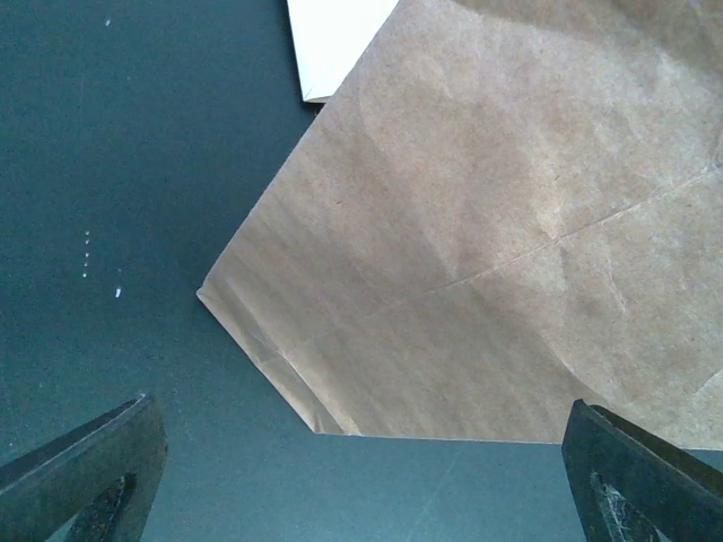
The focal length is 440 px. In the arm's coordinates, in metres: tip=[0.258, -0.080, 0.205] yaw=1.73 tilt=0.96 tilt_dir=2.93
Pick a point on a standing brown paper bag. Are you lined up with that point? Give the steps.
Standing brown paper bag: pixel (508, 226)
Spot straight below the gripper: (211, 454)
Error right in the image ≈ 0.024 m
Error up in the image ≈ 0.042 m
Image right, in the arm's axes = (cos(yaw), sin(yaw)) = (cos(1.73), sin(1.73)) = (-0.159, 0.987)
Image up, in the arm's axes = (-sin(yaw), cos(yaw)) = (-0.987, -0.159)
Move = error right × image right + error up × image up = 0.024 × (-0.159, 0.987) + 0.042 × (-0.987, -0.159) = (-0.045, 0.017) m
Target = tip + move = (0.258, -0.080) + (-0.045, 0.017) = (0.213, -0.063) m
Length of the move = √((-0.045)² + 0.017²) = 0.048 m
Lined up (within 0.02 m)? 0.048 ≥ 0.02, so no
